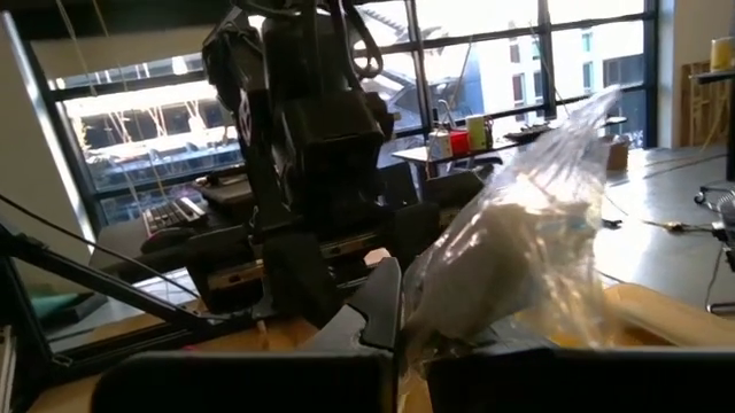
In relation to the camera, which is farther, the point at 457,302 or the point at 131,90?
the point at 131,90

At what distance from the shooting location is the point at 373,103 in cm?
22.0

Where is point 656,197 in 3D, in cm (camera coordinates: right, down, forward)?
(240.0, -6.7, 314.5)

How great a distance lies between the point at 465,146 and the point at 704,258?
1.51m

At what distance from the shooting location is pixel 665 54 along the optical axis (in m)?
4.40

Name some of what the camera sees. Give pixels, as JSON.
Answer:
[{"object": "wrapper", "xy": [540, 241]}]

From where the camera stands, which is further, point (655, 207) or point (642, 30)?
point (642, 30)

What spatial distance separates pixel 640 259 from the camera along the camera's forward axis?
2243 millimetres

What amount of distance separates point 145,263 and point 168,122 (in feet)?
8.49

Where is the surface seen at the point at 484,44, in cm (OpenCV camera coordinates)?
(111.2, -165.0, 377.9)

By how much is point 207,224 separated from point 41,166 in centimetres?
256.0

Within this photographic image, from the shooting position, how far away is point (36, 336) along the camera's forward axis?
1.684 feet

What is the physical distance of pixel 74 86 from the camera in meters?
2.77

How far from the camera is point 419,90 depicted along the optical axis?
3.57 meters

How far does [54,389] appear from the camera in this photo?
52.0 centimetres

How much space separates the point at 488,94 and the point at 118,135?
343.2cm

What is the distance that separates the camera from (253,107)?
0.954 ft

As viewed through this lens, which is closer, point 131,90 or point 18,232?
point 18,232
